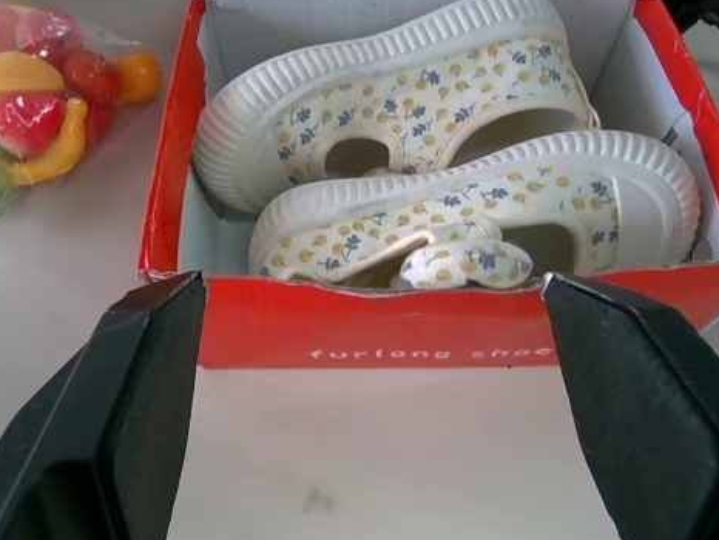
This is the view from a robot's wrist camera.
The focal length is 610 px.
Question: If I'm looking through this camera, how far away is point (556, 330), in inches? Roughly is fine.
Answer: 4

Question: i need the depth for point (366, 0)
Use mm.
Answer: 235

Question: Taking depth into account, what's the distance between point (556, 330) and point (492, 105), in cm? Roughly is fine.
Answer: 14

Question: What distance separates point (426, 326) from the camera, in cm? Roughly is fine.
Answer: 20

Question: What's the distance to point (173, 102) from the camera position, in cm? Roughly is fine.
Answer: 21

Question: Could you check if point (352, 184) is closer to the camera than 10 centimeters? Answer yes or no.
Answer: No.

